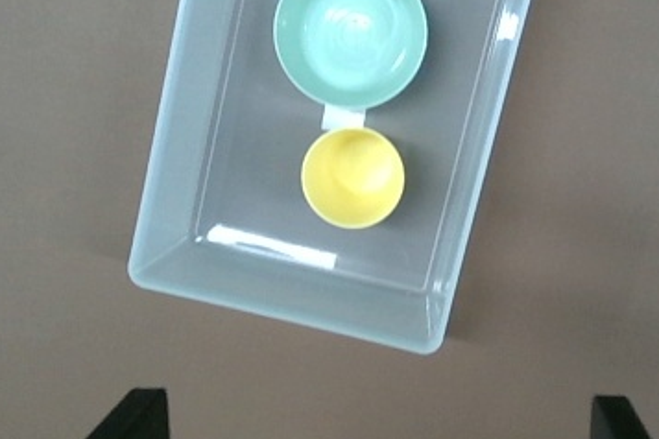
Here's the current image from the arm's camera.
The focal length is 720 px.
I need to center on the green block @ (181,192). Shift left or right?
Not found.
